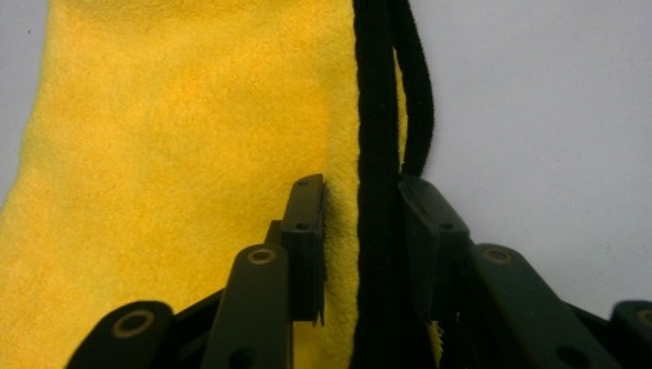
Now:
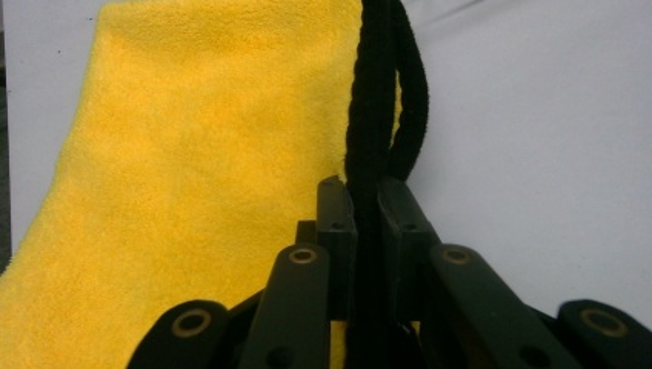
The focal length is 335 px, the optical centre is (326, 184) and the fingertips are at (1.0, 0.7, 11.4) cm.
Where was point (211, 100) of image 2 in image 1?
[177, 73]
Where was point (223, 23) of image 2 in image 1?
out of view
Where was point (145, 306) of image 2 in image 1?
[110, 306]
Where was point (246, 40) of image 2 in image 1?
[214, 2]
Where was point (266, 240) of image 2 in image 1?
[246, 232]
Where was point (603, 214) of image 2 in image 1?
[640, 184]
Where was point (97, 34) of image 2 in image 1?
[51, 5]
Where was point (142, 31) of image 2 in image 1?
[98, 0]
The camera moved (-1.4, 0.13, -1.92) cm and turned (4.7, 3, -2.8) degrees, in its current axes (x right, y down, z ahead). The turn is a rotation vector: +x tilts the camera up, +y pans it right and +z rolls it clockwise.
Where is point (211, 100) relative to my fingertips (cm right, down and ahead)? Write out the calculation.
In image 1: (177, 73)
Lens distortion: small
With the camera's turn undone = (177, 73) rotated by (-4.7, -3, 2.8) degrees = (164, 93)
Parallax in x = 164 − 211 = -47 px
Pixels from centre = 164 − 326 = -162 px
Depth = (focal length × move right − pixels from centre × move ahead) ÷ parallax = (335 × (-1.4) − (-162) × (-1.92)) ÷ (-47) = (-469 − 311.04) ÷ (-47) = -780.04 ÷ (-47) = 16.6 cm
Right of the camera = (x − centre x) × depth ÷ focal length = (211 − 326) × 16.6 ÷ 335 = -5.7 cm
Down from the camera = (y − centre y) × depth ÷ focal length = (100 − 184) × 16.6 ÷ 335 = -4.2 cm
From the fingertips = (right, down, depth) − fingertips = (-5.7, -4.2, 16.6) − (1.0, 0.7, 11.4) = (-6.7, -4.9, 5.2) cm
Between the fingers? no
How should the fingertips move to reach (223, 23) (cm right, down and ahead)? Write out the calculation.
In image 1: out of view, so can't triangulate
Depth ≈ 17.7 cm
Right of the camera = (x − centre x) × depth ÷ focal length = (223 − 326) × 17.7 ÷ 335 = -5.4 cm
Down from the camera = (y − centre y) × depth ÷ focal length = (23 − 184) × 17.7 ÷ 335 = -8.5 cm
From the fingertips = (right, down, depth) − fingertips = (-5.4, -8.5, 17.7) − (1.0, 0.7, 11.4) = (-6.4, -9.2, 6.3) cm
Between the fingers? no
